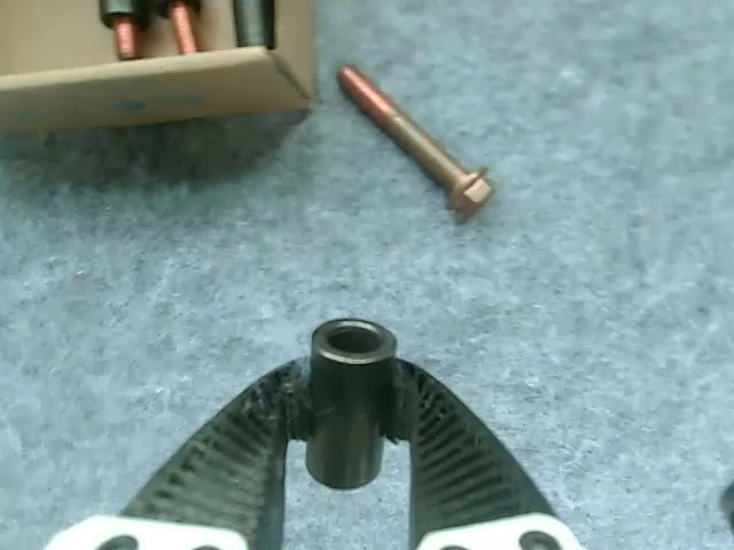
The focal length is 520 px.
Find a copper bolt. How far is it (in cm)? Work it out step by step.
Position in the image: (413, 138)
Endpoints: (345, 66), (483, 203)
Size in pixels = sqrt((483 - 345)**2 + (203 - 66)**2) = 194 px
Physical size ~ 7.4 cm
Distance from the camera = focal length * physical size / size in pixels = 520 * 7.4 / 194 = 19.8 cm
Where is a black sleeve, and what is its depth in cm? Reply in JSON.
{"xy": [346, 441], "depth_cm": 11.2}
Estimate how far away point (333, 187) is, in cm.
20.4
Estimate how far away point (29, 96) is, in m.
0.174
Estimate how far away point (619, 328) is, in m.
0.190
